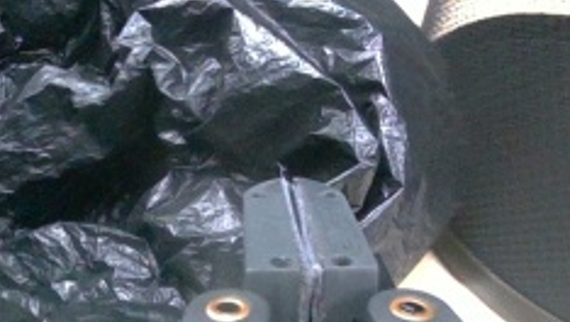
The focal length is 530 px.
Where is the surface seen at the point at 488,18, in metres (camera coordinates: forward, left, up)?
(0.300, -0.109, 0.076)

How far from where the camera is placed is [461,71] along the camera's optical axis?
10.77 inches

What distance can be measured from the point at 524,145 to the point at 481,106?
0.027 metres

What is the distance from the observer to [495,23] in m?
0.298

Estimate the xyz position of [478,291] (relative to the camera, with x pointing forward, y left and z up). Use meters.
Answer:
(0.200, -0.071, -0.049)

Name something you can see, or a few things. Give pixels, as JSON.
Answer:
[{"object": "black bin bag", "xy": [25, 142]}]

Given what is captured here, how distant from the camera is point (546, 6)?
0.335 meters

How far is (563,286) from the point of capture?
0.657 feet

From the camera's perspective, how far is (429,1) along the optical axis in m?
0.322

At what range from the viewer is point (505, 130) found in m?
0.253

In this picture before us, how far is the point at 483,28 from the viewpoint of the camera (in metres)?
0.295

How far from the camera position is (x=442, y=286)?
199 mm
